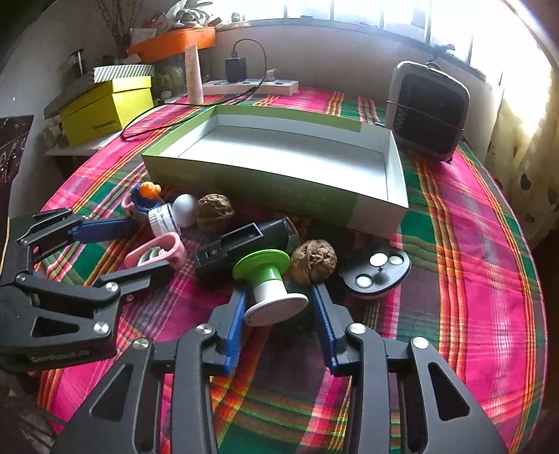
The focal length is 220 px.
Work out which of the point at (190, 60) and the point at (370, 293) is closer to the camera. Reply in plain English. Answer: The point at (370, 293), by the look of it.
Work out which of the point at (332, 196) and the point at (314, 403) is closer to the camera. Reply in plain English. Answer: The point at (314, 403), by the look of it.
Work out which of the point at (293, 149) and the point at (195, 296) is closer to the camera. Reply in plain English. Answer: The point at (195, 296), by the look of it.
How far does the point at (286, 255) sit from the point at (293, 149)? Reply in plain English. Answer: I get 161 mm.
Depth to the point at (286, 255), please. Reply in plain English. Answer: Maybe 115 mm.
